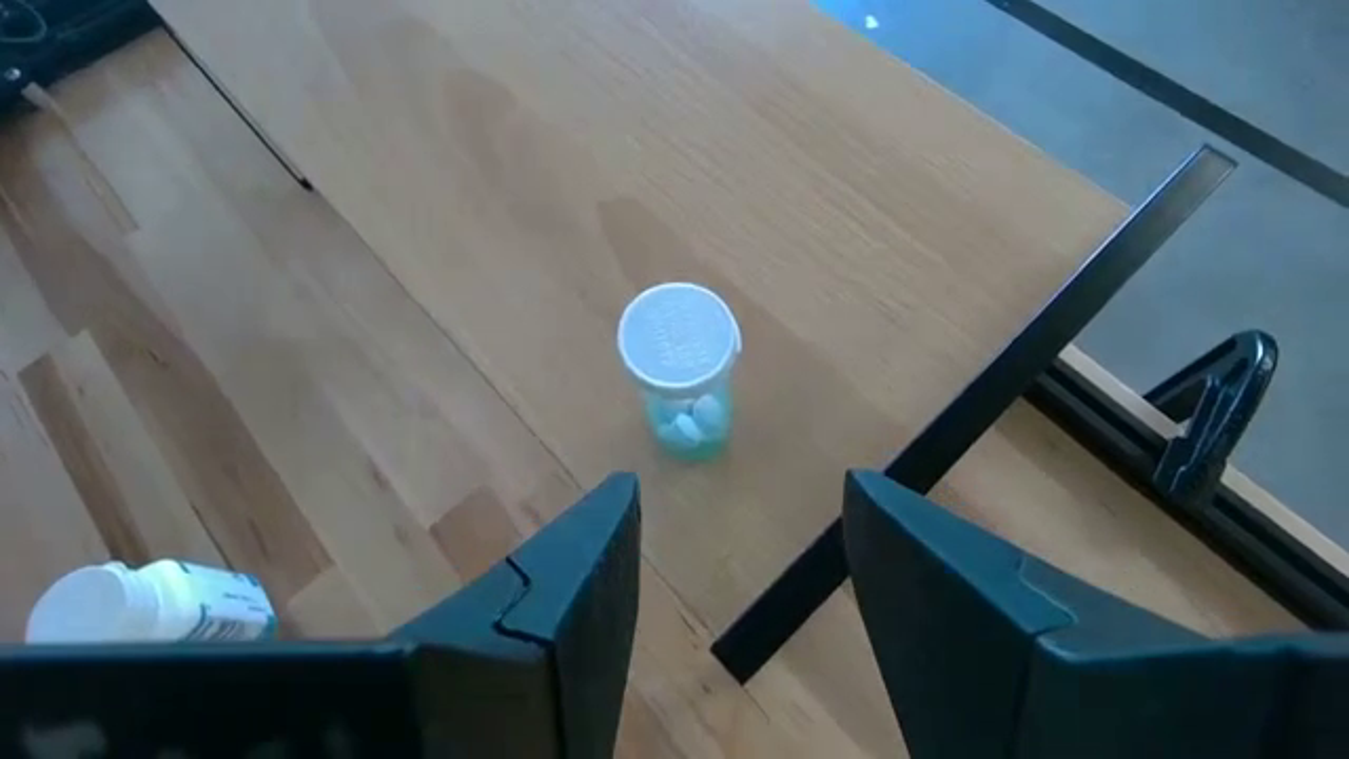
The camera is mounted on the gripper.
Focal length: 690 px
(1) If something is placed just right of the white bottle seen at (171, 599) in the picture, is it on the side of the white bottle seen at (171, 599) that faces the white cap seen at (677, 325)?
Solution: Yes
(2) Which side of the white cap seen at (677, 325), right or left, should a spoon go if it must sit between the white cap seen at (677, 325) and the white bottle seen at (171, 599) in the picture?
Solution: Left
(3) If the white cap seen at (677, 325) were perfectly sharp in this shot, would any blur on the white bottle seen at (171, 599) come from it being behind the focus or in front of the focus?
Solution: Behind the focus
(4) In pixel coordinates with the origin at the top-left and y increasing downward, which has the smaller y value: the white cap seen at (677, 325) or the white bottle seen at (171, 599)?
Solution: The white cap
